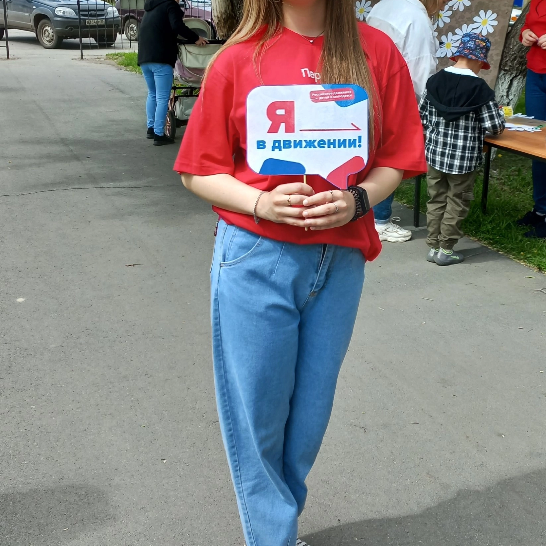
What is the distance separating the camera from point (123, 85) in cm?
1420

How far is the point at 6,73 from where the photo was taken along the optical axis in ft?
50.5

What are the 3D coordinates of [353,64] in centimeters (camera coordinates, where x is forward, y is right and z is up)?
(204, 21, 54)

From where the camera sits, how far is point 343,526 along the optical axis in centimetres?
290

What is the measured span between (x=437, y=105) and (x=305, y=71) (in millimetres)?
3413

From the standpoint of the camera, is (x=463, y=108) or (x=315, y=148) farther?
(x=463, y=108)

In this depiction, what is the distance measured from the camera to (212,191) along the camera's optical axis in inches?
81.4

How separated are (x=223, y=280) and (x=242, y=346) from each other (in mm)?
184

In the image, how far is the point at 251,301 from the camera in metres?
2.11

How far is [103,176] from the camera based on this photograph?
791cm

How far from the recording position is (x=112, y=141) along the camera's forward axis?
9646 mm

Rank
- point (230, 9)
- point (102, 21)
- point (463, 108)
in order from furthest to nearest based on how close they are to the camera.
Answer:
point (102, 21) → point (230, 9) → point (463, 108)

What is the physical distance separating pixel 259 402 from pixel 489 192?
18.4 ft

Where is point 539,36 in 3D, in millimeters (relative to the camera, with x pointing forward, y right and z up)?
(5848, 1989, 1763)

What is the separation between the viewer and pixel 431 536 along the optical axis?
2850 millimetres

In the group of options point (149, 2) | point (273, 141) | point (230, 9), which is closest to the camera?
point (273, 141)

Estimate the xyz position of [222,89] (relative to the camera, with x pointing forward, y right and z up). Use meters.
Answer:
(2.02, -0.13, 0.47)

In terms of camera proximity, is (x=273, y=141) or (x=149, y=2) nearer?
(x=273, y=141)

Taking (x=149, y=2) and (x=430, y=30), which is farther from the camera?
(x=149, y=2)

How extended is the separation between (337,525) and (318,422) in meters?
0.74

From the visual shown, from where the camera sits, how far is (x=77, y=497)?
303cm

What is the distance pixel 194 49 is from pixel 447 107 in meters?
4.58

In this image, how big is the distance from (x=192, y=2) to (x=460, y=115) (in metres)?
17.4
